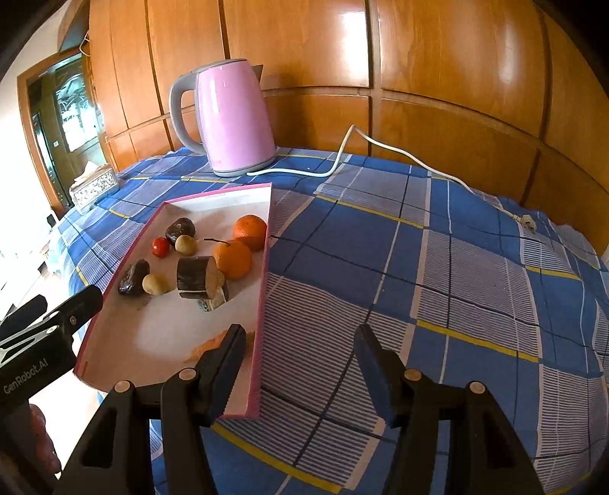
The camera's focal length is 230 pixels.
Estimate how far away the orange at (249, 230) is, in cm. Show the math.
Physical size ~ 3.8 cm
Edges: (236, 221), (265, 240)
Size in the image = sqrt((265 - 236)**2 + (240 - 221)**2) = 35 px
Distance = focal length * physical size / size in the image = 230 * 3.8 / 35 = 25.0 cm
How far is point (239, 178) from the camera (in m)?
0.421
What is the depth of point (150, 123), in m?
0.703
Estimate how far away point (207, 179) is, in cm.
44.8
